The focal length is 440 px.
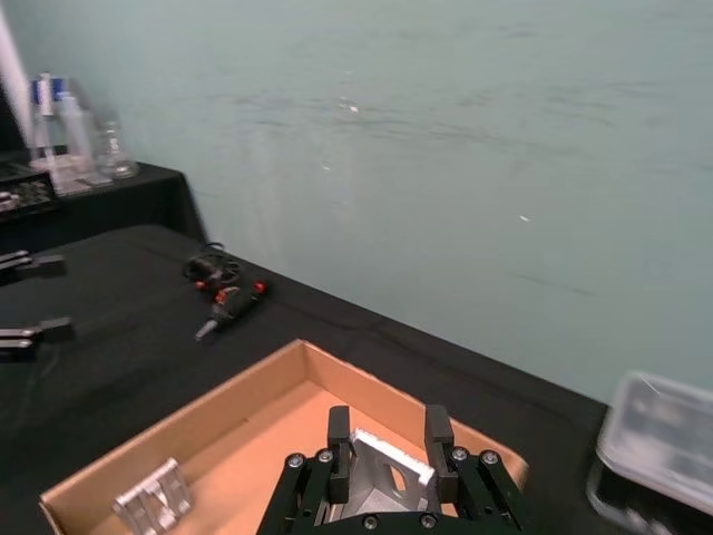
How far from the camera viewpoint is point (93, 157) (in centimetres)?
118.6

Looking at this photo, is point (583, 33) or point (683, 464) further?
point (583, 33)

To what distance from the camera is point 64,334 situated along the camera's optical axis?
32.8 cm

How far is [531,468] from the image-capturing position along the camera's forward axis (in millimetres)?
300

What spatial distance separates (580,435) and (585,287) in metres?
0.333

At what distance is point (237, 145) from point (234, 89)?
12.9 centimetres

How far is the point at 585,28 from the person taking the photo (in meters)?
0.497

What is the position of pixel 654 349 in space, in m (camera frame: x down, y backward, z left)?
(0.106, -0.571, -0.393)

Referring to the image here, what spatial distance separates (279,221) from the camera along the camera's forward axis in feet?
3.467

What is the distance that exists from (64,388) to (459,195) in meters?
0.566

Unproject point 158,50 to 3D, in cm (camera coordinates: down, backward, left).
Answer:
(-57.5, -114.7, 51.9)

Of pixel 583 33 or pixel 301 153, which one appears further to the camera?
pixel 301 153

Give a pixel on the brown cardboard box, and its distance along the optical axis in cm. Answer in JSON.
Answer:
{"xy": [240, 402], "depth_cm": 34.4}

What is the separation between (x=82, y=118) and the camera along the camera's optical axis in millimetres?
1122

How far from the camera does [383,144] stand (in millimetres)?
755

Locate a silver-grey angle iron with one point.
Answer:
(387,476)

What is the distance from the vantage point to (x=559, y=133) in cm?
55.5

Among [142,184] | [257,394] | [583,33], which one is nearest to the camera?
[257,394]

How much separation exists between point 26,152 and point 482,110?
6.333 feet
